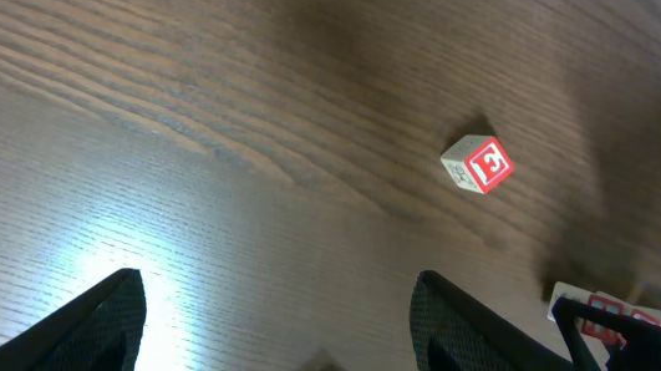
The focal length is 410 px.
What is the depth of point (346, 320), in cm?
30.5
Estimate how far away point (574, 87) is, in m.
0.320
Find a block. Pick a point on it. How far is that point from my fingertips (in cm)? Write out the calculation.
Where the fingertips would meet: pixel (270, 290), depth ≈ 9.5 cm
Block: pixel (477, 163), depth ≈ 27.9 cm
Ahead = object depth − fingertip depth = 27.9 − 9.5 = 18.4 cm
Right of the fingertips ≈ 14.1 cm
Down from the fingertips ≈ -2.2 cm
Total distance = √(ahead² + right² + down²) = √(18.4² + 14.1² + (-2.2)²) = 23.3 cm
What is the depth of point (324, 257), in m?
0.300
